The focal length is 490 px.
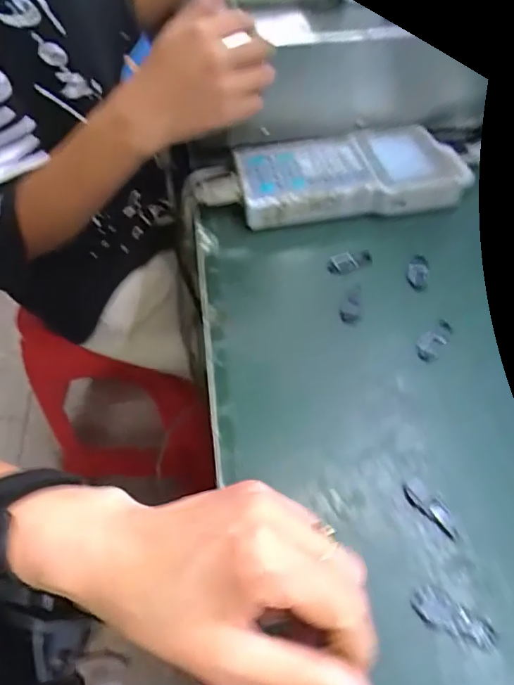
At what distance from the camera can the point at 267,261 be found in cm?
43.7

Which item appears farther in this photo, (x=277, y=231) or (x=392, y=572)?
(x=277, y=231)

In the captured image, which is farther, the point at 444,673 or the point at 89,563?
the point at 444,673

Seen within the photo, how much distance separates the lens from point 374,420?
0.32 meters

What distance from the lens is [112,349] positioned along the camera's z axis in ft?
2.28

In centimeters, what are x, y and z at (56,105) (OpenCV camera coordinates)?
(-21.0, -25.0, 51.7)

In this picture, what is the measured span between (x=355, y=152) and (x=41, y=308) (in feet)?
1.35

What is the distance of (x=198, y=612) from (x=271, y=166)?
0.40 meters

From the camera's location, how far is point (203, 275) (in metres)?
0.41

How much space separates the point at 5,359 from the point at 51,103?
0.97m

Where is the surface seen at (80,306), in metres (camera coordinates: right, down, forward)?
(-0.222, -0.046, 0.619)

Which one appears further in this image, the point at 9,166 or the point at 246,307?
the point at 9,166

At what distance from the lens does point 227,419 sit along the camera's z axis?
13.20 inches

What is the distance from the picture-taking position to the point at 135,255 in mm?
680

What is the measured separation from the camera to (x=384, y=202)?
455mm

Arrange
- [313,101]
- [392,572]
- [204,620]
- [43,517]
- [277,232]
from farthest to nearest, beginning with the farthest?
[313,101], [277,232], [392,572], [43,517], [204,620]

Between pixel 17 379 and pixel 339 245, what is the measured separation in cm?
116.7

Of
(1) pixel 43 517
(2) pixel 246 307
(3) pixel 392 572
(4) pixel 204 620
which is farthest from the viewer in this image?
(2) pixel 246 307

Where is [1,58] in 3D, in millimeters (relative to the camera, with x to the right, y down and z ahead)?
(-238, -265, 459)

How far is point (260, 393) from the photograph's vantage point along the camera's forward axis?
1.147 feet

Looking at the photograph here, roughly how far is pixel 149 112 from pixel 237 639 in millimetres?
351

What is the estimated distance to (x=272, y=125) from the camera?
0.53 m

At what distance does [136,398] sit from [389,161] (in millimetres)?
925
